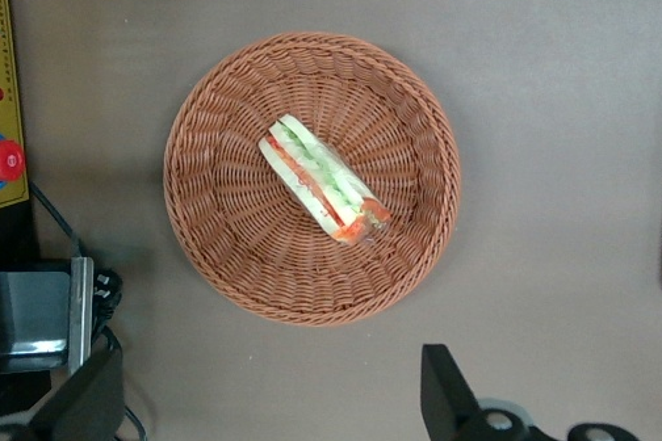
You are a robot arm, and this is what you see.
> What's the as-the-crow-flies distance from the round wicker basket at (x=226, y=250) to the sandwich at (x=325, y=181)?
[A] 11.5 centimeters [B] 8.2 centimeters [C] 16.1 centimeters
C
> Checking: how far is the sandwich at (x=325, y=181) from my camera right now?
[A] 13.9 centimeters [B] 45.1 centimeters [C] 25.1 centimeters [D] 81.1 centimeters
B
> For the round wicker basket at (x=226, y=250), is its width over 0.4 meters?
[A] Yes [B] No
B
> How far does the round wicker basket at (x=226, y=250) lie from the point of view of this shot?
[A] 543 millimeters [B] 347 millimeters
A
